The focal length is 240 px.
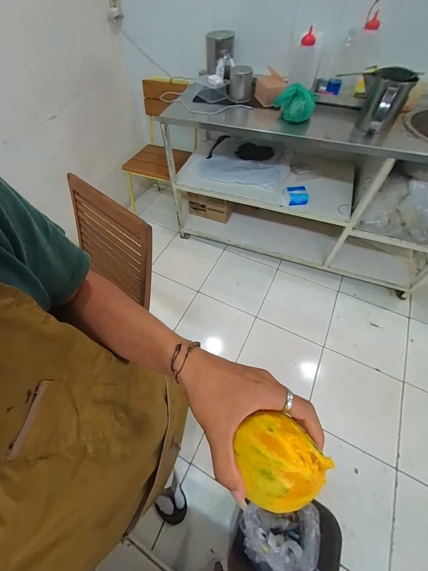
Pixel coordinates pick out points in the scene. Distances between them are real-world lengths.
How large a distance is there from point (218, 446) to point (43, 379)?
0.171m

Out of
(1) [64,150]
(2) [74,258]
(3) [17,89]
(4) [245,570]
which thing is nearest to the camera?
(2) [74,258]

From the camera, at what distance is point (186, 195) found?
1758 millimetres

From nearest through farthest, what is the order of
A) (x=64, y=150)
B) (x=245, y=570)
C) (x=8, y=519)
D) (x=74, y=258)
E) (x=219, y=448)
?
1. (x=8, y=519)
2. (x=219, y=448)
3. (x=74, y=258)
4. (x=245, y=570)
5. (x=64, y=150)

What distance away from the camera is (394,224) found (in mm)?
1213

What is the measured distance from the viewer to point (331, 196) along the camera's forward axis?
1341 millimetres

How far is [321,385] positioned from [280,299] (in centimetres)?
53.1

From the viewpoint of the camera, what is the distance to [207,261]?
69.52 inches

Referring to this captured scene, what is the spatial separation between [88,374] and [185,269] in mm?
1526

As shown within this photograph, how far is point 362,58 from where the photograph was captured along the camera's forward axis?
1.134 meters

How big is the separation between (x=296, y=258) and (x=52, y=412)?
1.601 metres

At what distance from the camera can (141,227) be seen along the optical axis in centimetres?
69.5

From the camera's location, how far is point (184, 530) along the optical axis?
3.306 feet

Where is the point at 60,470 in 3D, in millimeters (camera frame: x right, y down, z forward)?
(-137, 164, 219)

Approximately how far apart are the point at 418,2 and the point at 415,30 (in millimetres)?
150

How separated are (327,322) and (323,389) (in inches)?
15.01

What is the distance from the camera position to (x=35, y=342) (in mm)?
193

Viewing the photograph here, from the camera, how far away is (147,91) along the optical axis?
1.593 metres

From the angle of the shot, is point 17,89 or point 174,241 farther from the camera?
point 174,241

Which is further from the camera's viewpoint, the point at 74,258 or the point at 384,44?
the point at 384,44

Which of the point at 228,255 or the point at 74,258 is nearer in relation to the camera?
the point at 74,258

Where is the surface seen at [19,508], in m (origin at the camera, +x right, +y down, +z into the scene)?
(-0.139, 0.158, 0.175)

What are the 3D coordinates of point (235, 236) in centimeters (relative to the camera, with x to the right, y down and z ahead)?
(15.5, -35.6, 174.4)
